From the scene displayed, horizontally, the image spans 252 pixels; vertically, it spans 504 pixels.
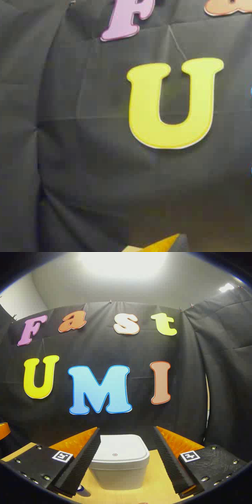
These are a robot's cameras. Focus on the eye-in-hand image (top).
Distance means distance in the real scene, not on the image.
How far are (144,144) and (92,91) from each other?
34.2cm

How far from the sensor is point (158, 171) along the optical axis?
0.70 meters

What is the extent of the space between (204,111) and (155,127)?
174 millimetres

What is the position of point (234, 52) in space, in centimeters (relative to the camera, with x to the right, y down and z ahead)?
(33.8, -29.6, 61.2)

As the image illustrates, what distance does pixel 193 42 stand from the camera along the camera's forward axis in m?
0.69

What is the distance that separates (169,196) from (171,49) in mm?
592

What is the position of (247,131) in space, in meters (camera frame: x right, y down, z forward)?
(0.367, 0.017, 0.564)

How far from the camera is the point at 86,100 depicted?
877mm

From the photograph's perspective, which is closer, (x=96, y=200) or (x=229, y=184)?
(x=229, y=184)

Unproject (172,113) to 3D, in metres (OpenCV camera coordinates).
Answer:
(0.154, -0.048, 0.692)

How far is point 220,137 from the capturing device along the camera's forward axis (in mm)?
605

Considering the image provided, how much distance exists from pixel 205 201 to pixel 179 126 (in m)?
0.29

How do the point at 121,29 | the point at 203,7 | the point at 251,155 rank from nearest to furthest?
the point at 251,155 → the point at 203,7 → the point at 121,29

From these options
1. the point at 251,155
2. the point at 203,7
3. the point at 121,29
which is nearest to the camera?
the point at 251,155

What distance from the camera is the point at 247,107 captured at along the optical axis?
0.57 meters

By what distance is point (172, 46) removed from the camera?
0.73m

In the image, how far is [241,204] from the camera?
21.68 inches

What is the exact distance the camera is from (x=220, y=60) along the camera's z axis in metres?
0.63

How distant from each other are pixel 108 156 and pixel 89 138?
0.396ft

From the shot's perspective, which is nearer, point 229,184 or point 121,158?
point 229,184

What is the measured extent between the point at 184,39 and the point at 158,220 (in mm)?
752

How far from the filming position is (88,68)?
90.1 centimetres
